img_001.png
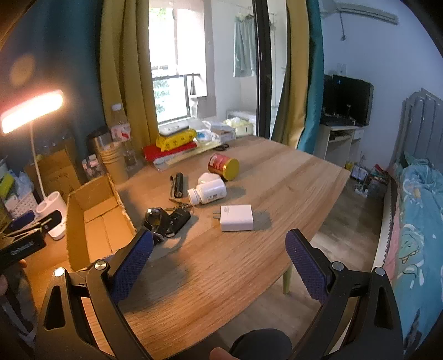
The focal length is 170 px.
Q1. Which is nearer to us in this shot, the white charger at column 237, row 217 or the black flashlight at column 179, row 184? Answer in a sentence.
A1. Of the white charger at column 237, row 217 and the black flashlight at column 179, row 184, the camera is closer to the white charger.

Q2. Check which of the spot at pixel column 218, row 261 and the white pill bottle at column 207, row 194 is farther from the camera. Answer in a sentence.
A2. As for the spot at pixel column 218, row 261 and the white pill bottle at column 207, row 194, the farther away is the white pill bottle at column 207, row 194.

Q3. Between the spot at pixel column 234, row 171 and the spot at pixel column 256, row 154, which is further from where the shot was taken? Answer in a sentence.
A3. Of the spot at pixel column 256, row 154 and the spot at pixel column 234, row 171, the camera is farther from the spot at pixel column 256, row 154.

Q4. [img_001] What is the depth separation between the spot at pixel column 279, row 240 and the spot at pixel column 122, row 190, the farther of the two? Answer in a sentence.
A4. From the viewpoint, the spot at pixel column 122, row 190 is farther than the spot at pixel column 279, row 240 by approximately 0.161 m.

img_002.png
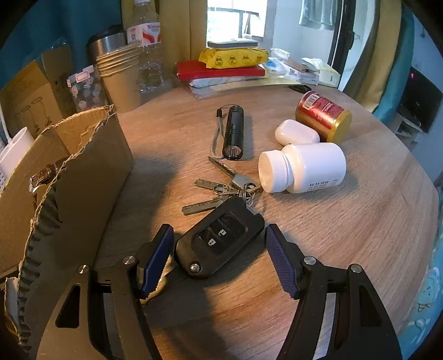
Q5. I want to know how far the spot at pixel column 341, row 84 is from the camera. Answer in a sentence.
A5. Seen from the camera, the spot at pixel column 341, row 84 lies at a depth of 0.701 m.

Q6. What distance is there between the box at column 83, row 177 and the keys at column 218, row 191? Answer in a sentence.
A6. The estimated distance from the keys at column 218, row 191 to the box at column 83, row 177 is 0.110 m.

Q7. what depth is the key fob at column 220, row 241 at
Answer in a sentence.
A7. The image puts the key fob at column 220, row 241 at a depth of 0.106 m.

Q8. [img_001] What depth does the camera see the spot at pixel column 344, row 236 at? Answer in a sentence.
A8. The depth of the spot at pixel column 344, row 236 is 1.027 m.

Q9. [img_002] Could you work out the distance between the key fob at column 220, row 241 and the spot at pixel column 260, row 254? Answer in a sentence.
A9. As the crow flies, the key fob at column 220, row 241 to the spot at pixel column 260, row 254 is 0.034 m.

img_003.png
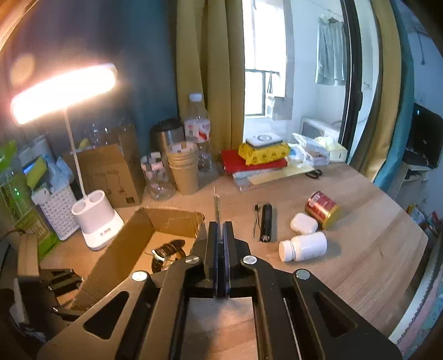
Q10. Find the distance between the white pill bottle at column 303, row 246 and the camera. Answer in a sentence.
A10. The white pill bottle at column 303, row 246 is at a depth of 0.227 m.

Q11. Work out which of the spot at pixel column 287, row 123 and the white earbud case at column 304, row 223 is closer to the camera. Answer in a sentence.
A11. Of the two, the spot at pixel column 287, row 123 and the white earbud case at column 304, row 223, the one nearest the camera is the white earbud case at column 304, row 223.

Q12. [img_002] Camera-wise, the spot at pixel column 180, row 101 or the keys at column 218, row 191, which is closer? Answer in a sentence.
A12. When the spot at pixel column 180, row 101 and the keys at column 218, row 191 are compared by distance to the camera, the closer is the keys at column 218, row 191.

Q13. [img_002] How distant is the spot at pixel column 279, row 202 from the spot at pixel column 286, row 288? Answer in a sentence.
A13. As the crow flies, the spot at pixel column 286, row 288 to the spot at pixel column 279, row 202 is 0.083 m.

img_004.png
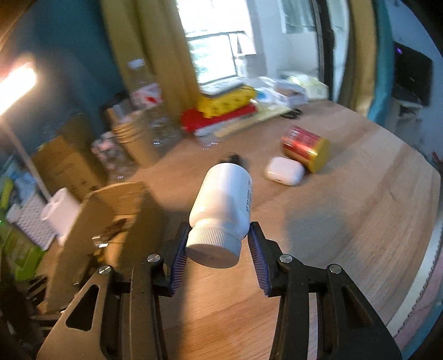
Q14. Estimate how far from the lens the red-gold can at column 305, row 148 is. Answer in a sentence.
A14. The z-distance from the camera to the red-gold can at column 305, row 148 is 0.220 m.

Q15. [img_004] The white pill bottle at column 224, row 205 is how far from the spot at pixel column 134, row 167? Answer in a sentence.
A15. As the crow flies, the spot at pixel column 134, row 167 to the white pill bottle at column 224, row 205 is 0.320 m.

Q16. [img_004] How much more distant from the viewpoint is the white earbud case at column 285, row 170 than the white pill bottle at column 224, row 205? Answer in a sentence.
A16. The additional distance from the camera to the white earbud case at column 285, row 170, beyond the white pill bottle at column 224, row 205, is 0.131 m.

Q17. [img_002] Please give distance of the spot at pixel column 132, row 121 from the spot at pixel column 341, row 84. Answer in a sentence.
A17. The actual distance between the spot at pixel column 132, row 121 and the spot at pixel column 341, row 84 is close to 1.102 m.

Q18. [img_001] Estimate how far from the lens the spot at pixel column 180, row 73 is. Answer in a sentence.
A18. Looking through the camera, the spot at pixel column 180, row 73 is about 2.048 m away.

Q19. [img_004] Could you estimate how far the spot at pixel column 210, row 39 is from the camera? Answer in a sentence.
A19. The depth of the spot at pixel column 210, row 39 is 1.554 m.

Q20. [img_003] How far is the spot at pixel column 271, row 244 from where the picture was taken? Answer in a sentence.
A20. The distance between the lens and the spot at pixel column 271, row 244 is 0.283 m.

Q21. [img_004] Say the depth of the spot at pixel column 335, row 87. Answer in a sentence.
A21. The spot at pixel column 335, row 87 sits 0.749 m from the camera.

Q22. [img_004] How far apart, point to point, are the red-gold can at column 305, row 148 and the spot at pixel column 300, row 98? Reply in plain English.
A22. Straight-line distance, the red-gold can at column 305, row 148 to the spot at pixel column 300, row 98: 0.275 m.

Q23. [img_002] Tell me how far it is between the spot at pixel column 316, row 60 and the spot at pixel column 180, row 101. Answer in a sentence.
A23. As the crow flies, the spot at pixel column 316, row 60 to the spot at pixel column 180, row 101 is 0.417 m.

